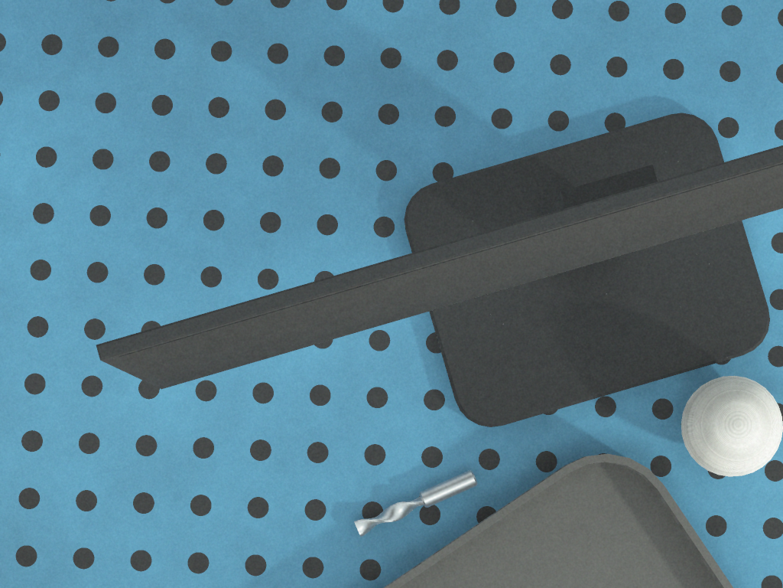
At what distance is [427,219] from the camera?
1.79 meters

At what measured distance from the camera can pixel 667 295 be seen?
1.79 metres

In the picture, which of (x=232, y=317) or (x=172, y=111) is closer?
(x=232, y=317)

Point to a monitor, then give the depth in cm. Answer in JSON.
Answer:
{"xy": [547, 318], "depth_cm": 179.0}

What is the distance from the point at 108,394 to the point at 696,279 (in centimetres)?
40.4

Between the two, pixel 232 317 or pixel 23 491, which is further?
pixel 23 491

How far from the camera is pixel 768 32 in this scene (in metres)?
1.81

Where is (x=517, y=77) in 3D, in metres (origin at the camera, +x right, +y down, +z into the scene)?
(0.086, -0.147, 1.812)

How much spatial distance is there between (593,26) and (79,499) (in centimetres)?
47.4

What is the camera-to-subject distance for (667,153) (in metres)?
1.80

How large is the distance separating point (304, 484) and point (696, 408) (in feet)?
0.88

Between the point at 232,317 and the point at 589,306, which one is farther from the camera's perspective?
the point at 589,306

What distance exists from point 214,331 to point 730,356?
0.54 meters

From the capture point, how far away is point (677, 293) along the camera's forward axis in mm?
1791

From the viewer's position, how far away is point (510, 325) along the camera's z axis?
178.9 centimetres

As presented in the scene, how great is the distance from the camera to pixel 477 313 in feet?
5.87

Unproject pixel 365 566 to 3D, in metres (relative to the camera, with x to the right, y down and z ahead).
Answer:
(-0.017, 0.183, 1.787)

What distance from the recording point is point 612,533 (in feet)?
5.86
